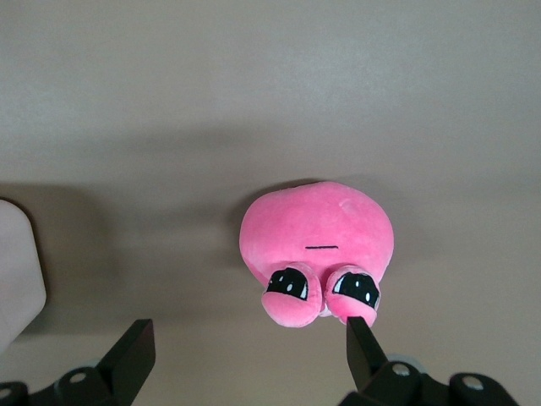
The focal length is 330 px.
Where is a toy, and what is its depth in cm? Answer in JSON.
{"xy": [316, 240], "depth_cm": 34.3}
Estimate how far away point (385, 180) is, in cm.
45.8
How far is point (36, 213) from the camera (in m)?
0.478
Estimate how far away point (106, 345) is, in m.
0.544
